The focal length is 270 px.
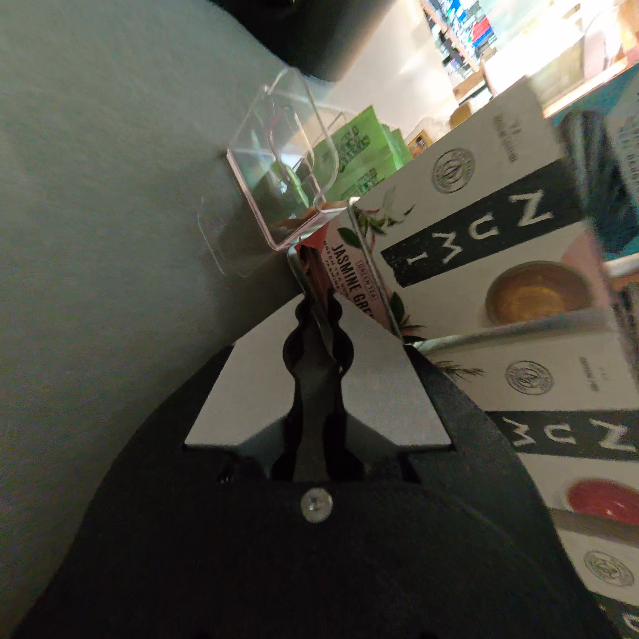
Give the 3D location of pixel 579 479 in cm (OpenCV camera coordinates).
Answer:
(11.5, 7.1, 11.8)

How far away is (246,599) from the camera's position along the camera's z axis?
0.04 metres

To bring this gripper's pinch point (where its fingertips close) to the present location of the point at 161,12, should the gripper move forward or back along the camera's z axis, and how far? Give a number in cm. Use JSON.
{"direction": "forward", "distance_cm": 2.5}

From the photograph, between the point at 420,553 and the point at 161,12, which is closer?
the point at 420,553

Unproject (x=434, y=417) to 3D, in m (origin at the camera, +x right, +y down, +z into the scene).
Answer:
(0.030, 0.026, 0.070)

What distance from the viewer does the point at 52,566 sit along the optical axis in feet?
0.30

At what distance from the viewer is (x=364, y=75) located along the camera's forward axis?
368 mm

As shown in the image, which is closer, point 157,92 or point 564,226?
point 564,226

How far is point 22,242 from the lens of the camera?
0.11 metres

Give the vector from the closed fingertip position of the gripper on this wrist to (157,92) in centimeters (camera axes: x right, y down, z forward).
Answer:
(-9.8, -12.3, 1.0)

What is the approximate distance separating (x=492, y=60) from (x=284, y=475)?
5779 millimetres

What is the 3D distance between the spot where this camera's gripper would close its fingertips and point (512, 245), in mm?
91

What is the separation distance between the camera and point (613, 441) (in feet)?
0.35

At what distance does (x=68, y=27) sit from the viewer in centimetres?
13.8

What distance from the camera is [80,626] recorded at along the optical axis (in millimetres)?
37

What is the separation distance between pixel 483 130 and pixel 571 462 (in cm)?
14.6

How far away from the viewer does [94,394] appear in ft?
0.36

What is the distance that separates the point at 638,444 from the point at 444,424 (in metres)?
0.10

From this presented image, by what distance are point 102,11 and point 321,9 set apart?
0.545 ft

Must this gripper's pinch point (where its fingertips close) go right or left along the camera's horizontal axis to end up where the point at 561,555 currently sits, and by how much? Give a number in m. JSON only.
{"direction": "right", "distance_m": 0.042}

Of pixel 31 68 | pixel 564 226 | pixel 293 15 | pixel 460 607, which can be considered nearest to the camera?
pixel 460 607

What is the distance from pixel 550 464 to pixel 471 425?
0.317 feet

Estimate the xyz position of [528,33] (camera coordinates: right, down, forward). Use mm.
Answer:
(2890, -3964, 3715)

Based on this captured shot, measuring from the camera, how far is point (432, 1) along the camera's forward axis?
2502mm

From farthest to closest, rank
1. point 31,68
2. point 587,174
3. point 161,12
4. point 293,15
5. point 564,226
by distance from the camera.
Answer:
point 293,15
point 161,12
point 587,174
point 31,68
point 564,226
